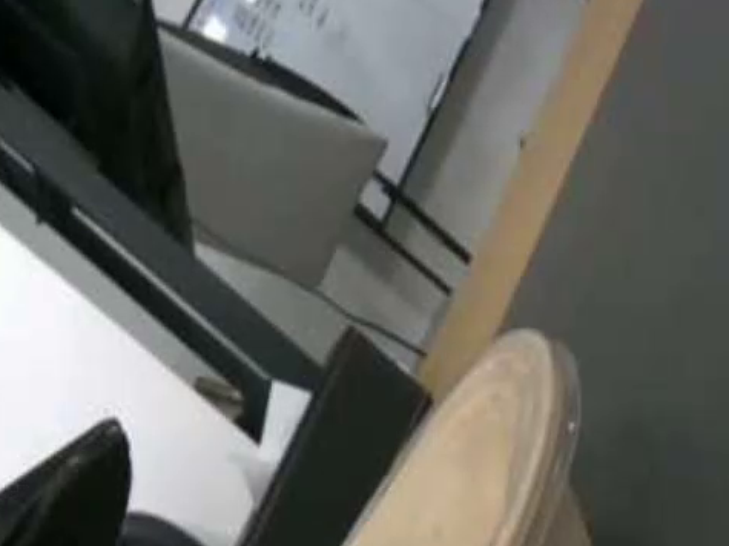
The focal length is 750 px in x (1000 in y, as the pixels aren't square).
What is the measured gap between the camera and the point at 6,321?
767 millimetres

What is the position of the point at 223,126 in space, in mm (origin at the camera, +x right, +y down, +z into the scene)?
(-364, -284, 1983)

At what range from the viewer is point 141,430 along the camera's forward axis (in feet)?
2.57

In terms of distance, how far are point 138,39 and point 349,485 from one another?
46.3 cm

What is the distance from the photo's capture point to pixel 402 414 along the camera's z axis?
70.3cm

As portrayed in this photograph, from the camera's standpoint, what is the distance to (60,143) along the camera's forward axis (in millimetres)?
1000

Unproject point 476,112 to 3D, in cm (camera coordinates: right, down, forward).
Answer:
(48.7, -50.9, 324.0)

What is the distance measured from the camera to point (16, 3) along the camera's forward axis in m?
0.94

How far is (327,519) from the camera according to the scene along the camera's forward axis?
694 millimetres

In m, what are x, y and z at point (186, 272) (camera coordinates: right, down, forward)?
(-0.234, 0.001, 0.998)

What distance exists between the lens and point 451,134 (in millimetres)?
3221

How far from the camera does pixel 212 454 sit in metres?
0.79

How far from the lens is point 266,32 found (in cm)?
301.7
